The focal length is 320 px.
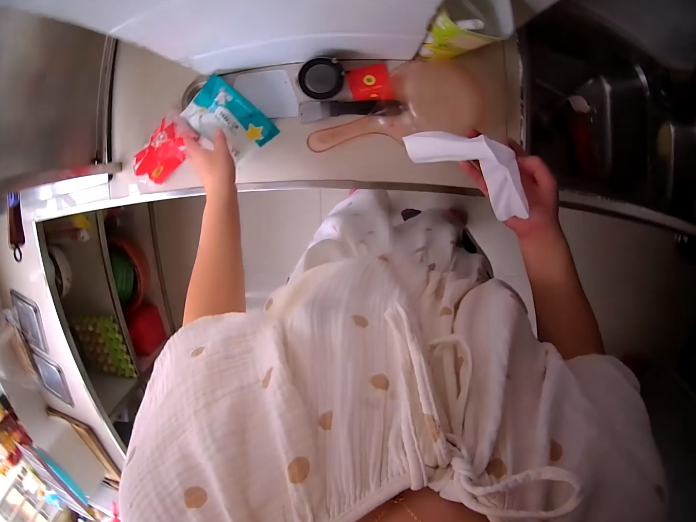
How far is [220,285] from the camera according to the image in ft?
1.16

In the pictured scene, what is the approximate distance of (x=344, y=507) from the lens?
120 mm

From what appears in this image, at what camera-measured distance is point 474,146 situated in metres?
0.28

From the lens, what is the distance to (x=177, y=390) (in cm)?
18.6

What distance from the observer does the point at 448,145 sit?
29.7 centimetres

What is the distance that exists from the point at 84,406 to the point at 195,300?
86.1 centimetres

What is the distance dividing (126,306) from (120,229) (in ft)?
1.04

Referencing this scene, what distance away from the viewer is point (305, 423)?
167 millimetres

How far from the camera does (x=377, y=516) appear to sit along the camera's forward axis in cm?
11.9

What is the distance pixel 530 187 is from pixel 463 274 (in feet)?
0.50

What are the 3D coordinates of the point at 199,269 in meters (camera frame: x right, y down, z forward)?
(-0.182, 0.008, 0.360)

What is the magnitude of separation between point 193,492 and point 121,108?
63.7 centimetres

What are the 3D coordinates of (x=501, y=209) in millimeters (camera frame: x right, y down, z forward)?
(161, -56, 302)

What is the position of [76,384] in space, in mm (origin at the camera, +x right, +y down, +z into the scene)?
(-885, 378, 679)

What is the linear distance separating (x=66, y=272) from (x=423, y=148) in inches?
48.39

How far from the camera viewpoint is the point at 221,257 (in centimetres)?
36.3

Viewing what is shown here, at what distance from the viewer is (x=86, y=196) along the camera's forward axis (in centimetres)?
79.2
